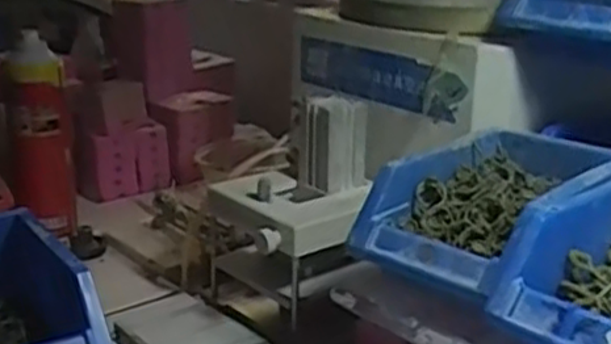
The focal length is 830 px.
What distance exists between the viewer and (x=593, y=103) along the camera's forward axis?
2.346 ft

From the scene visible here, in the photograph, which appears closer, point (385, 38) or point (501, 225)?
point (501, 225)

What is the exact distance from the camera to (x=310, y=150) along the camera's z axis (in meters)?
0.723

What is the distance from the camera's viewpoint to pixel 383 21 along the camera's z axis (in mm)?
765

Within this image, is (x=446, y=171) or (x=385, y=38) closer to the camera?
(x=446, y=171)

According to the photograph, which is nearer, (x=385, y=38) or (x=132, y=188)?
(x=385, y=38)

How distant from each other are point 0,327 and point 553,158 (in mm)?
423

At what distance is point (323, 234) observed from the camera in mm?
669

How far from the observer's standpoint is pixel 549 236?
1.568 feet

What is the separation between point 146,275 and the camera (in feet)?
2.893

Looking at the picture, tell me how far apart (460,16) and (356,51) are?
0.126 meters

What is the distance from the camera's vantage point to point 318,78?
2.578 ft

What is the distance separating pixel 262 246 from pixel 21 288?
18.7 cm

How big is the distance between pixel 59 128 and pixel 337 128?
37.5 cm

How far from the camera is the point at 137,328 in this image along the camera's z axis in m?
0.711

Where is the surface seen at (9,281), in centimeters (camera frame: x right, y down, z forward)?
(-22.4, 8.3, 62.5)

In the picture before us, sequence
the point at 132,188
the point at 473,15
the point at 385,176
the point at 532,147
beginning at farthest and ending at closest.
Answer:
the point at 132,188 > the point at 473,15 > the point at 532,147 > the point at 385,176

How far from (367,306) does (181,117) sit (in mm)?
582

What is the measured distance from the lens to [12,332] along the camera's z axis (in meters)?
0.592

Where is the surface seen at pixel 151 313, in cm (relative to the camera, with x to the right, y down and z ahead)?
(-13.9, 12.8, 74.4)

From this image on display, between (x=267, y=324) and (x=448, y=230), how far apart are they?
0.263 metres

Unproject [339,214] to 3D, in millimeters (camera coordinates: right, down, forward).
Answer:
(28, 35, 686)

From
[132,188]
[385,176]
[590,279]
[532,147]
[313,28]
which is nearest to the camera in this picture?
[590,279]
